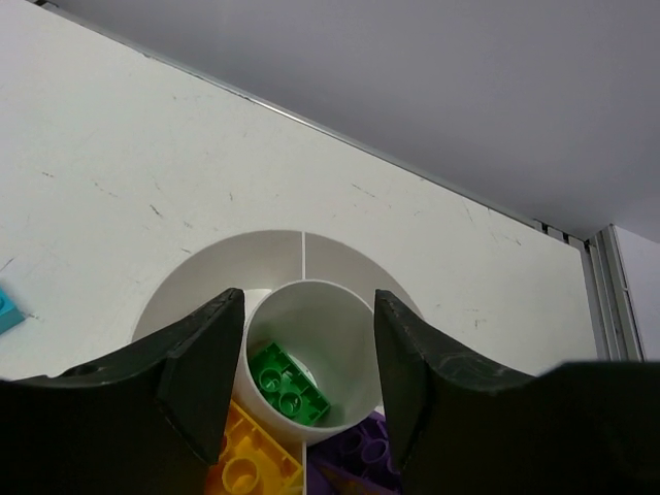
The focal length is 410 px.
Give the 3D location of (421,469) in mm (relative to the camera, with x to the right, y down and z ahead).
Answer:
(18, 40, 74)

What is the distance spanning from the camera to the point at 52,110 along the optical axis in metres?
0.32

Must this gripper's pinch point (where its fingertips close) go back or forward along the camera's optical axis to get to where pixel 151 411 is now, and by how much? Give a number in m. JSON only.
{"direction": "back", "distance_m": 0.081}

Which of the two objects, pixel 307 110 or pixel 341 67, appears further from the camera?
pixel 307 110

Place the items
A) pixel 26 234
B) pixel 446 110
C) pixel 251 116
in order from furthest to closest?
pixel 446 110
pixel 251 116
pixel 26 234

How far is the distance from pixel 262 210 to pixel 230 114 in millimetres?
115

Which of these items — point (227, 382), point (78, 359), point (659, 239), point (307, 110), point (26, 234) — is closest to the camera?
point (227, 382)

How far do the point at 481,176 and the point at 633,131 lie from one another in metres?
0.15

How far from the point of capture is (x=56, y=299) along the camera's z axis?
9.82 inches

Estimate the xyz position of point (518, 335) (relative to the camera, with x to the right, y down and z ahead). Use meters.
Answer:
(0.173, 0.074, 0.355)

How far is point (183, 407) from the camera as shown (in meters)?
0.08

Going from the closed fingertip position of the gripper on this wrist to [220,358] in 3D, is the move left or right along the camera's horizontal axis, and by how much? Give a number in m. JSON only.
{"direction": "left", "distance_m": 0.023}

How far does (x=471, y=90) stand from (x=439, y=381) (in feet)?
1.32

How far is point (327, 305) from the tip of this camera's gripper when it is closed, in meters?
0.04

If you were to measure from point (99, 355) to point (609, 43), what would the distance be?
46.4 cm

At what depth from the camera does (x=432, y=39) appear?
1.229 feet

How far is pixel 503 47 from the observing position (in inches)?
14.42

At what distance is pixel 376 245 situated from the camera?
14.06 inches

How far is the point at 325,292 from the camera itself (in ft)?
0.61

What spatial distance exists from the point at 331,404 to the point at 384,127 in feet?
1.14

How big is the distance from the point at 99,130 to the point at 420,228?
29.2 centimetres

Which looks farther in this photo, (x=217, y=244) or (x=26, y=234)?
(x=26, y=234)

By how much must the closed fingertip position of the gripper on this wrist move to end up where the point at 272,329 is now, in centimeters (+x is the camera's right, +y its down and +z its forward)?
(-1.8, 2.0, 4.2)

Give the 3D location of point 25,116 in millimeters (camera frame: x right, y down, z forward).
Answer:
(-232, -106, 312)

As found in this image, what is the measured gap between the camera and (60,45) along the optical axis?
363mm

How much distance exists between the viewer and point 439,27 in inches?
14.40

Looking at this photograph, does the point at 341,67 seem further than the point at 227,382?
Yes
